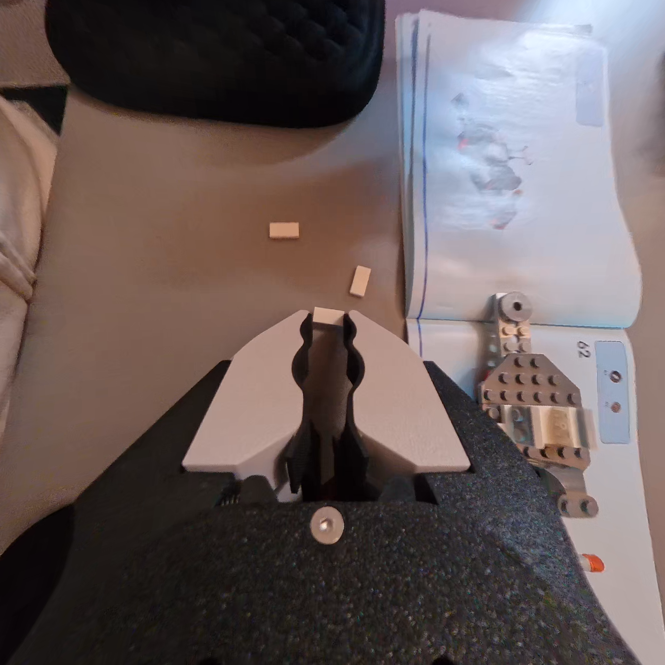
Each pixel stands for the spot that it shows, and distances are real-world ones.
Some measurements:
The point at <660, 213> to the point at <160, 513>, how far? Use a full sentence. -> A straight line from the point at <660, 213> to the point at <160, 513> would be 28 centimetres long.
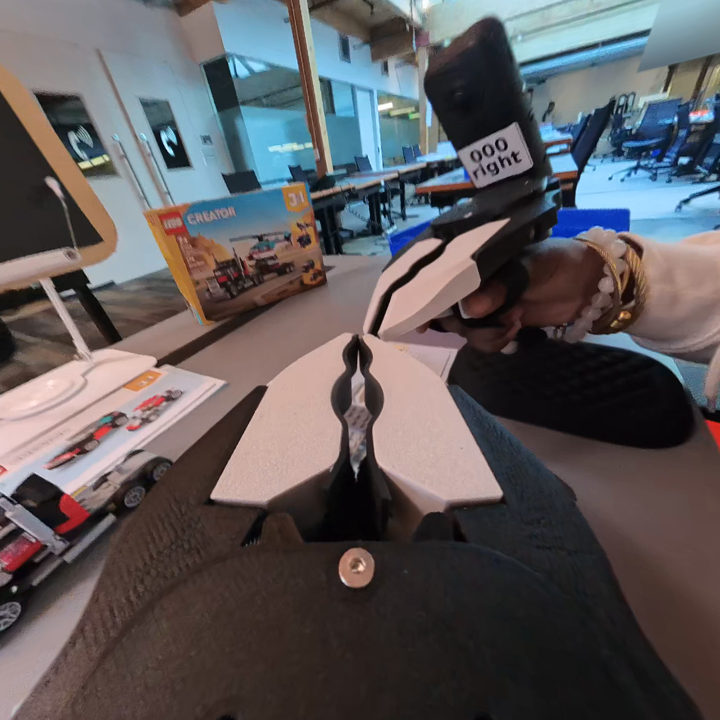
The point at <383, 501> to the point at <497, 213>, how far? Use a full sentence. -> A straight line from the point at <383, 501> to the point at <497, 213> would be 19 centimetres long.
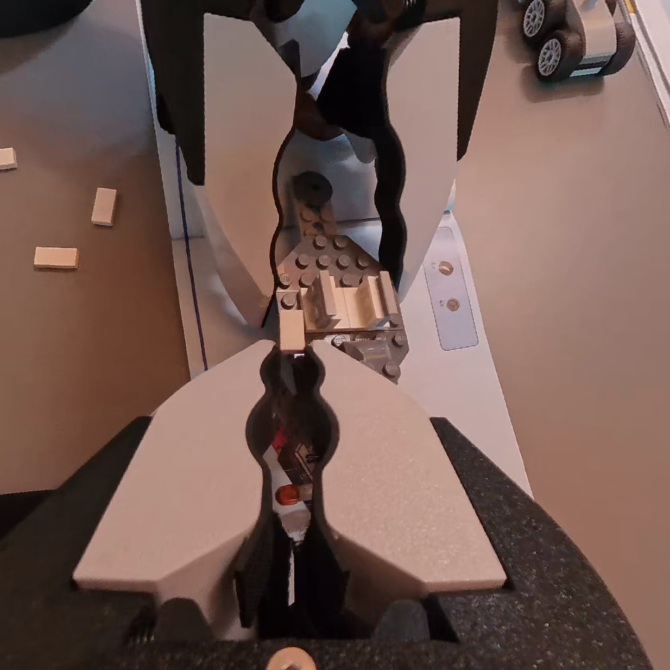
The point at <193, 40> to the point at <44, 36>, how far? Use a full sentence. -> A straight line from the point at <193, 40> to the point at <44, 36> would be 15 centimetres long.
